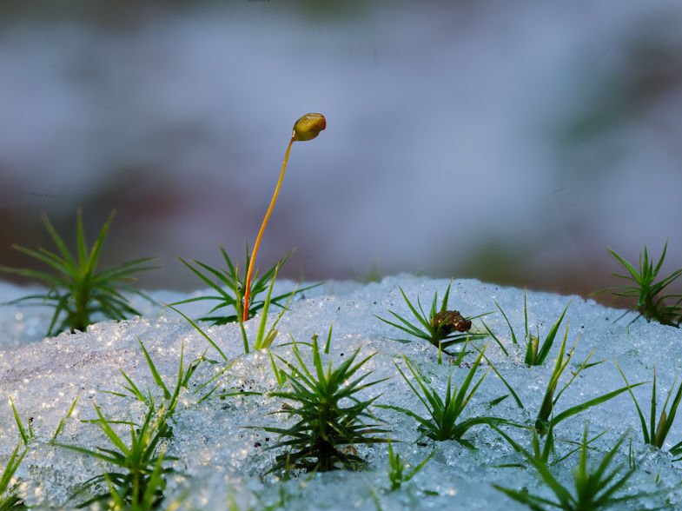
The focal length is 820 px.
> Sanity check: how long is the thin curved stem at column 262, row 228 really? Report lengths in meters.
0.033 meters.
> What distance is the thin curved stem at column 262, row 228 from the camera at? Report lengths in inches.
5.5 inches.
